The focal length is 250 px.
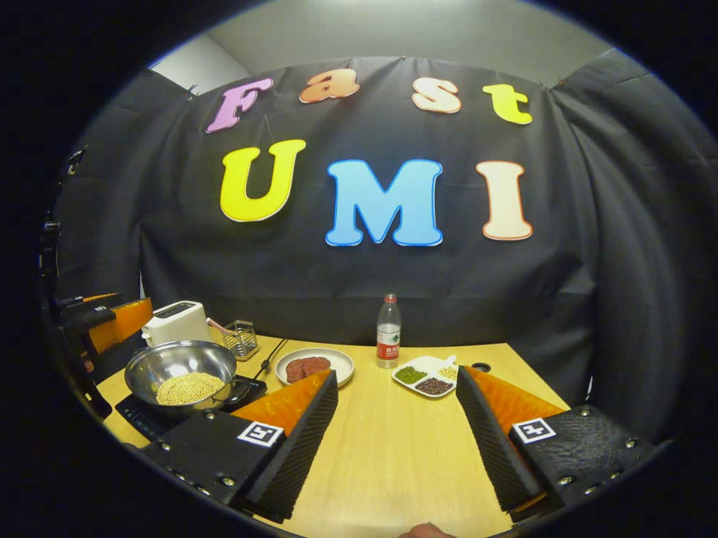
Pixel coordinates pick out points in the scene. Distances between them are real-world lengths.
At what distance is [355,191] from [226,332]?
23.63 inches

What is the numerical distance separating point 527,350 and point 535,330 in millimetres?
81

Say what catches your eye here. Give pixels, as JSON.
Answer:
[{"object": "pot", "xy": [181, 373]}, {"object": "cooktop", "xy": [152, 421]}]

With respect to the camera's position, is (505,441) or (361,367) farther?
(361,367)

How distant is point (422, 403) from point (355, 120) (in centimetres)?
93.6

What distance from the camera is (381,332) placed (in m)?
0.579

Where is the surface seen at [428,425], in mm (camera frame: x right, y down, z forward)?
(119, 340, 351)

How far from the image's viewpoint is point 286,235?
28.34 inches

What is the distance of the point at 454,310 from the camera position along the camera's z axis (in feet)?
2.151

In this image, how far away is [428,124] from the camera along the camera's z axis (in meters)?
0.633

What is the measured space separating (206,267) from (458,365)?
91.6 centimetres

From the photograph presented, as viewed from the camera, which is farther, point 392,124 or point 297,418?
point 392,124

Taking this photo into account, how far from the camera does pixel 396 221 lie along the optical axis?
2.210 ft

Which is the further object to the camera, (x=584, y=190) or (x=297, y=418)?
(x=584, y=190)

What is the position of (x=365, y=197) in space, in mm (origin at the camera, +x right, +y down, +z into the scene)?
(14, -238, 677)

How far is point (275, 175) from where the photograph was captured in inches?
27.82

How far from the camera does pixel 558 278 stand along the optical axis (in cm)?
55.8

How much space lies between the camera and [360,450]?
0.301 m
